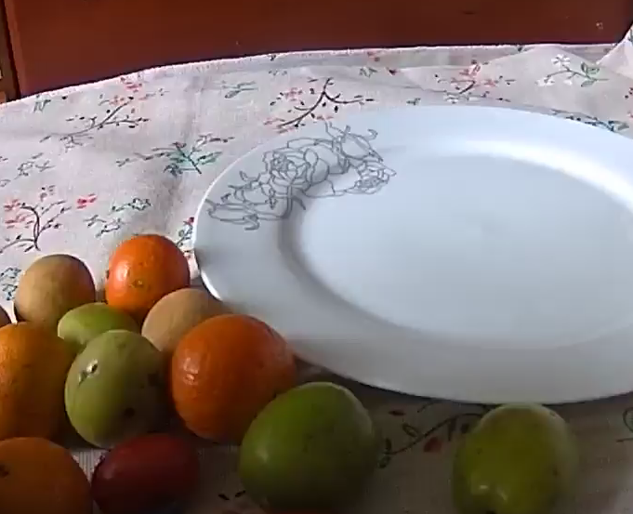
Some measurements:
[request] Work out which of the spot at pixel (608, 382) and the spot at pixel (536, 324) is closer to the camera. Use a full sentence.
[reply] Looking at the spot at pixel (608, 382) and the spot at pixel (536, 324), the camera sits closer to the spot at pixel (608, 382).
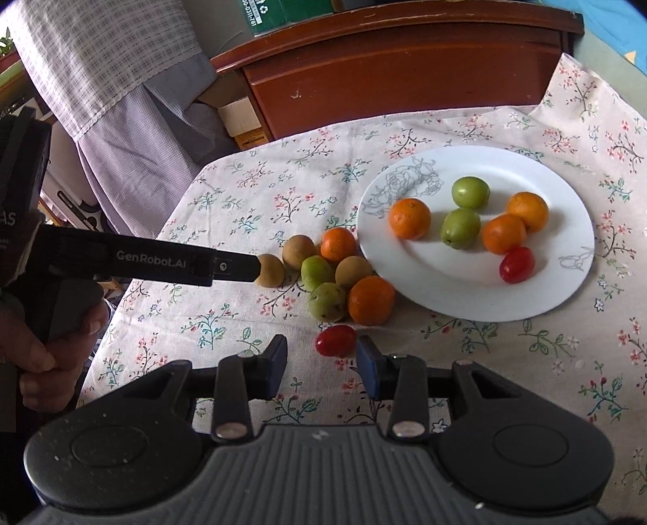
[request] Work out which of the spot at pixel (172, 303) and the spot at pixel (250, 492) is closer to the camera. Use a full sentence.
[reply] Looking at the spot at pixel (172, 303) and the spot at pixel (250, 492), the camera sits closer to the spot at pixel (250, 492).
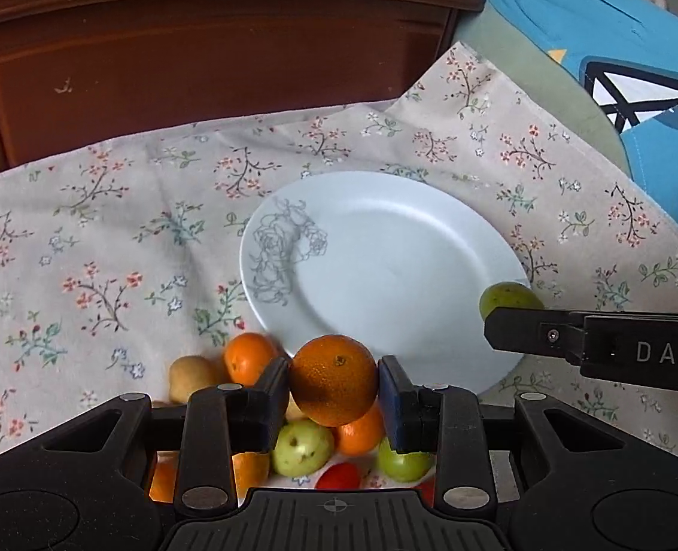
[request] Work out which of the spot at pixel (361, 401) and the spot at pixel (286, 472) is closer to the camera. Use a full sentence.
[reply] Looking at the spot at pixel (361, 401) and the spot at pixel (286, 472), the camera sits closer to the spot at pixel (361, 401).
